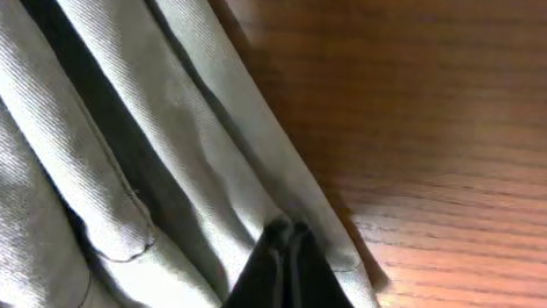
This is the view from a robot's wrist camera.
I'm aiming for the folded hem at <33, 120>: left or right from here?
Hmm, left.
